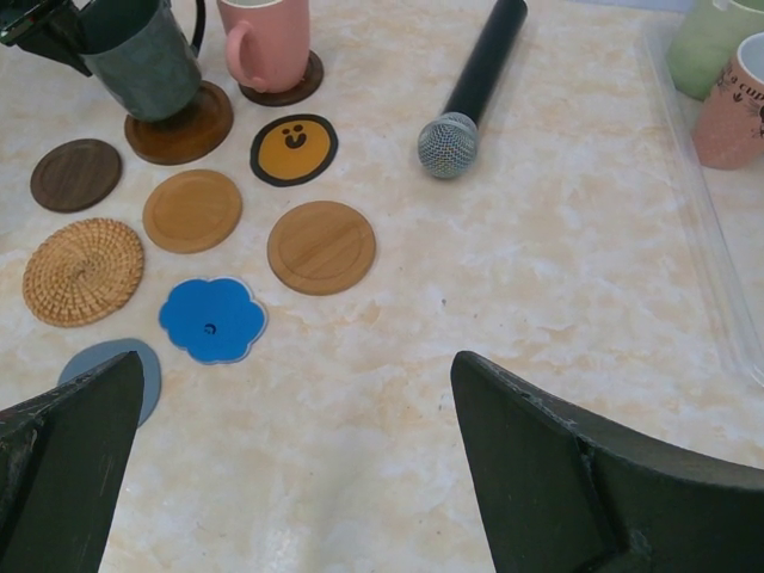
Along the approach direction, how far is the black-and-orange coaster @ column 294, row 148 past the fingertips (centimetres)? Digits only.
33.9
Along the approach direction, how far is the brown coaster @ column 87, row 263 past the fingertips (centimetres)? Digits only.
22.7
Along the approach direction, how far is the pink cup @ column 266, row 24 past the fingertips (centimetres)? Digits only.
37.9
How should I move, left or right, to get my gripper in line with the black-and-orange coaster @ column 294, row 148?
left
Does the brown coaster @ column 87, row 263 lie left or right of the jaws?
left
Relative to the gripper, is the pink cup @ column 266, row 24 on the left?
Yes
